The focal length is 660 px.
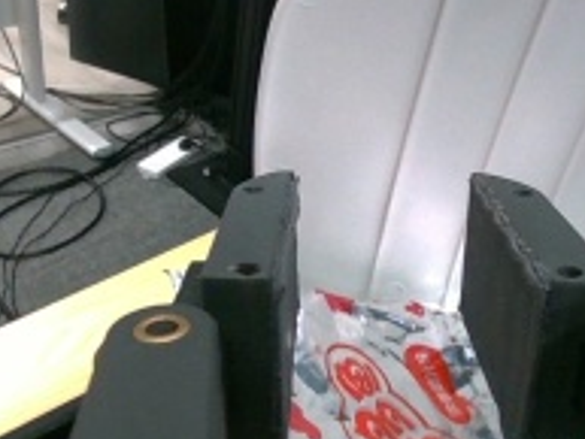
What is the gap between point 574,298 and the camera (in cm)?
7.9

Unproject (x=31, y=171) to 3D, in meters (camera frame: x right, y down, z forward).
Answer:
(-0.685, -0.127, 1.797)

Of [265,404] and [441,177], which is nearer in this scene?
[265,404]

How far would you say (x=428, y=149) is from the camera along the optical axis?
21.8cm

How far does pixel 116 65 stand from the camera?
2.061m

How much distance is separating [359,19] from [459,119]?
0.050 meters

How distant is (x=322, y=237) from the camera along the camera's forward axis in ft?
0.758

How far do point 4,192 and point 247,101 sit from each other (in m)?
0.655

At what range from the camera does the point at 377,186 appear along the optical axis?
22.3 cm

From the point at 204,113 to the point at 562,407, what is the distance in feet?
6.660

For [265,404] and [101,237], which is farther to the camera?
[101,237]

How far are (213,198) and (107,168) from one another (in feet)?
1.060

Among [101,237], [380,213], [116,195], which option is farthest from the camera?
[116,195]

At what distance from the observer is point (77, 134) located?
1935 millimetres

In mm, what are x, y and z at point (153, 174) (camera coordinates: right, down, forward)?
(-379, -124, 1850)

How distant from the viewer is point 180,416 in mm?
63

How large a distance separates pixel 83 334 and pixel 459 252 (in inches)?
14.28

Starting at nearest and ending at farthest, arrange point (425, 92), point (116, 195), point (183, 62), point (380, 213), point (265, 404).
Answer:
point (265, 404) → point (425, 92) → point (380, 213) → point (116, 195) → point (183, 62)

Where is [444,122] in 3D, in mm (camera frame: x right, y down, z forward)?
(50, -32, 213)

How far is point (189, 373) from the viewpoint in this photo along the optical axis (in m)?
0.069

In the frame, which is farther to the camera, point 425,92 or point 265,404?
point 425,92

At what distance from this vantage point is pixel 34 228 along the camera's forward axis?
5.297ft

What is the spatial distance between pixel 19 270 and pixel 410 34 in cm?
145.8
